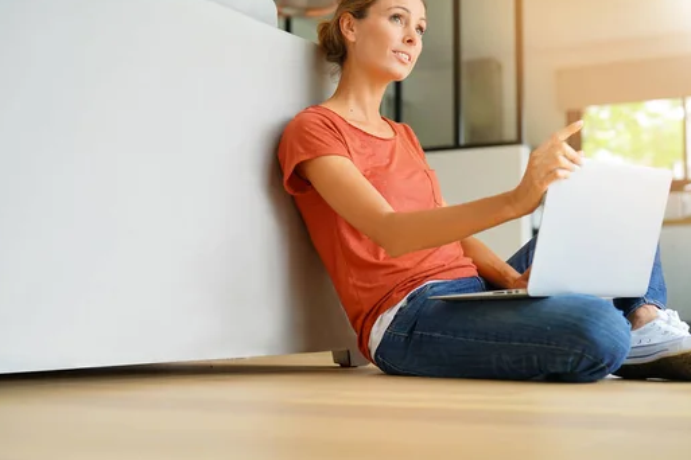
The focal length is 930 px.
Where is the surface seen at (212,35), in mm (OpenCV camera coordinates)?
(-258, -376, 1801)

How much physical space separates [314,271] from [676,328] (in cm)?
76

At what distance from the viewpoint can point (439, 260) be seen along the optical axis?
1.85m

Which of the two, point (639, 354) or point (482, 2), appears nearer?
point (639, 354)

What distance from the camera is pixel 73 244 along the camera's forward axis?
4.93ft

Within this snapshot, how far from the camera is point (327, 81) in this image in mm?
2144

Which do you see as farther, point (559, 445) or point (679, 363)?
point (679, 363)

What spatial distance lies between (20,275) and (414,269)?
730 mm

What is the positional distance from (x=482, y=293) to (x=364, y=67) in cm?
60

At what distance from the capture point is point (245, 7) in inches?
77.5

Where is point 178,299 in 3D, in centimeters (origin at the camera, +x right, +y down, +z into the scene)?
(-30, 13, 170)

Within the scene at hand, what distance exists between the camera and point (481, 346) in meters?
1.63

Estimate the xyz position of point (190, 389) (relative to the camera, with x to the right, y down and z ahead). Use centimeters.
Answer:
(-24, 25, 145)

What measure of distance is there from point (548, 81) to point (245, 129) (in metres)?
5.07

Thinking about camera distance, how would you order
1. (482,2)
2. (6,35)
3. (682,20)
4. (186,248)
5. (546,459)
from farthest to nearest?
(682,20)
(482,2)
(186,248)
(6,35)
(546,459)

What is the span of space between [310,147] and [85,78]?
445 mm

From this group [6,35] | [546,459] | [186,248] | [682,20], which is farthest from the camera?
[682,20]

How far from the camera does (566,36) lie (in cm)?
635

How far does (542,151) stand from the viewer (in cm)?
146

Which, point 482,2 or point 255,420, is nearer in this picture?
point 255,420

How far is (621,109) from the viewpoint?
21.7 feet

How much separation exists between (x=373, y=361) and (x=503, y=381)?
1.00 ft

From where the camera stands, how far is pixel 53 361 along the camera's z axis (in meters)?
1.47
